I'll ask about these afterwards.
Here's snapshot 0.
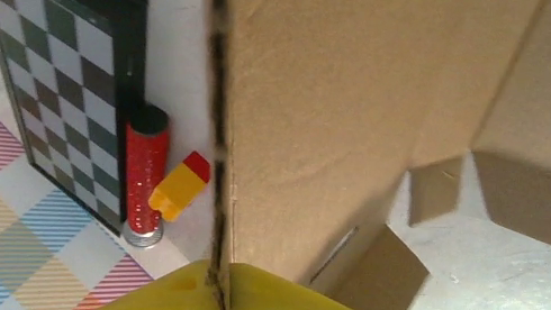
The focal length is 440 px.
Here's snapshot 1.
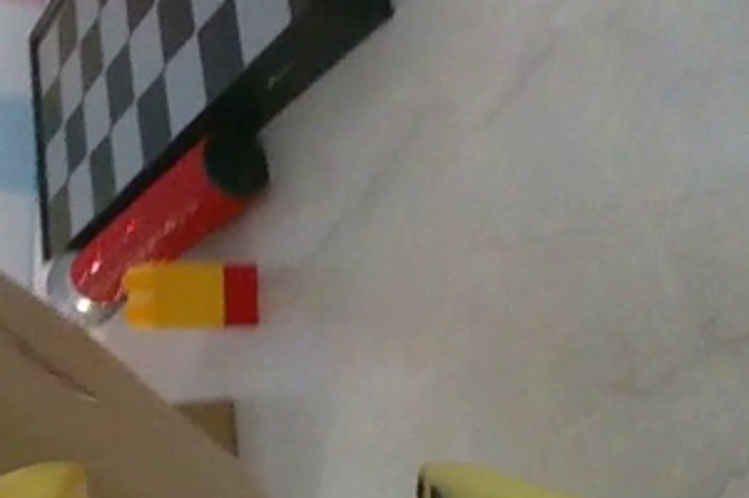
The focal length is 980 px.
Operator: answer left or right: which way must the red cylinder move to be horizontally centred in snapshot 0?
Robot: Right.
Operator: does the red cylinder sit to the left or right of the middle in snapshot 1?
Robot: Left.
